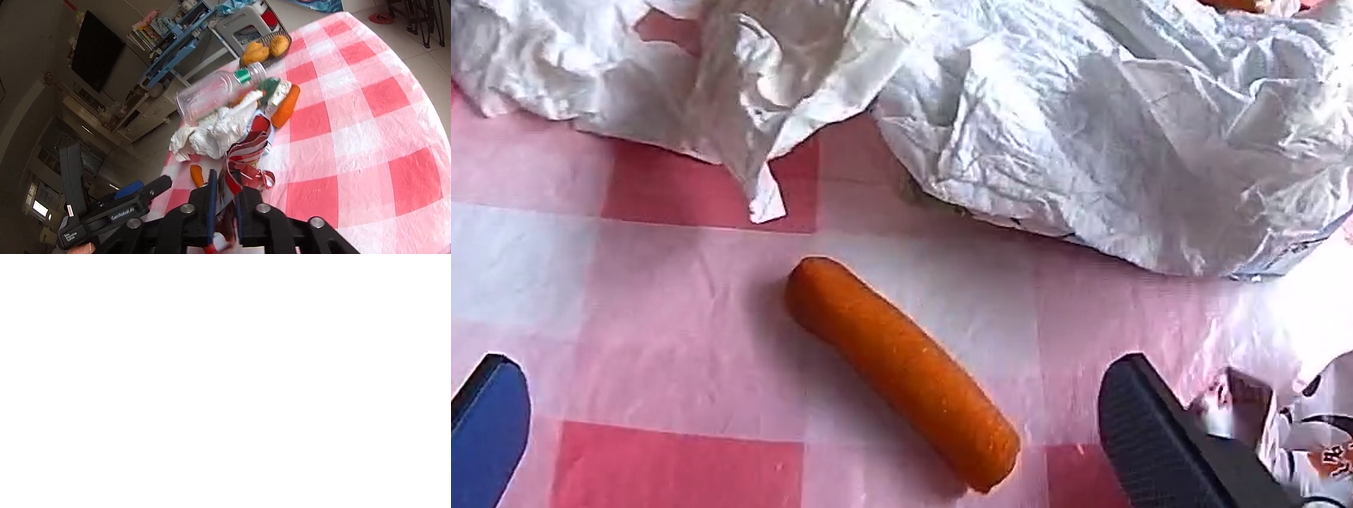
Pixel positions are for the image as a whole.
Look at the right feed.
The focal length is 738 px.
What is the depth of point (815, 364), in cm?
17.0
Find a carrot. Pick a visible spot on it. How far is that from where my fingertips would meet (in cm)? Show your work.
Where the fingertips would meet: pixel (806, 352), depth ≈ 13.1 cm
Carrot: pixel (903, 370), depth ≈ 15.4 cm
Forward = object depth - fingertip depth = 15.4 - 13.1 = 2.3 cm
Right of the fingertips ≈ 2.1 cm
Down from the fingertips ≈ 1.0 cm
Total distance = √(forward² + right² + down²) = √(2.3² + 2.1² + 1.0²) = 3.3 cm
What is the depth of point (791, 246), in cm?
18.8
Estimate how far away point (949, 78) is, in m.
0.16
